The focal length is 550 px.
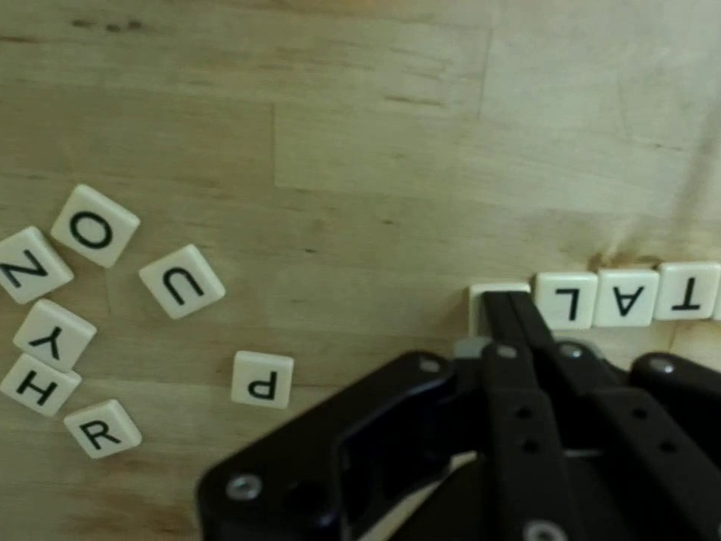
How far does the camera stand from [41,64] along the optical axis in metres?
0.150

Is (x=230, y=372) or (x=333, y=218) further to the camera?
(x=230, y=372)

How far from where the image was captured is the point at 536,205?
0.158m

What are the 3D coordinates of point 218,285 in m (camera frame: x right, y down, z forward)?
(-0.043, 0.005, 0.173)

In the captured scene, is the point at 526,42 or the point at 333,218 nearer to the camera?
the point at 526,42

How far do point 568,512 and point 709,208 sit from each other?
0.411 ft

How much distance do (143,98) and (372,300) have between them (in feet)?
0.280

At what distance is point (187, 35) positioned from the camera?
0.475 feet

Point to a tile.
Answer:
[477, 307]

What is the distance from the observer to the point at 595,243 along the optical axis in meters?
0.162

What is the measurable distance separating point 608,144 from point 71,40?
5.70 inches

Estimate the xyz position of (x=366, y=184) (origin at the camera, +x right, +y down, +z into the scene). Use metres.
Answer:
(0.002, -0.025, 0.158)

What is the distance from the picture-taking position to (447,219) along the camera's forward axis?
16.1 cm

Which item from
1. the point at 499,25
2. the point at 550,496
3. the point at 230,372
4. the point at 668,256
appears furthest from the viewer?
the point at 230,372

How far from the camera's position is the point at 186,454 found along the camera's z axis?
7.90 inches

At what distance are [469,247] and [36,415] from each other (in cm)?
15.6

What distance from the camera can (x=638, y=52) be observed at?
140mm

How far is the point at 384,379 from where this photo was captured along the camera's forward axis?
0.114 meters
